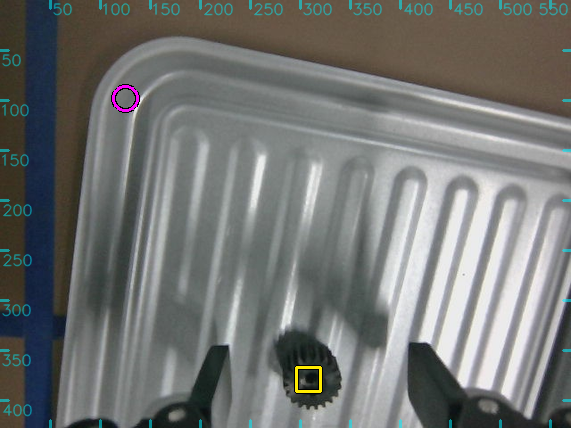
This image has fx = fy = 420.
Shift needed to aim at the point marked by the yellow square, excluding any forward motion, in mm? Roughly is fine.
left by 4 mm; down by 2 mm
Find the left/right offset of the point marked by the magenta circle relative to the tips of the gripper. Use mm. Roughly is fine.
left by 65 mm
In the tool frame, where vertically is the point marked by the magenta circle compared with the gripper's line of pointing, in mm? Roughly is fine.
up by 98 mm
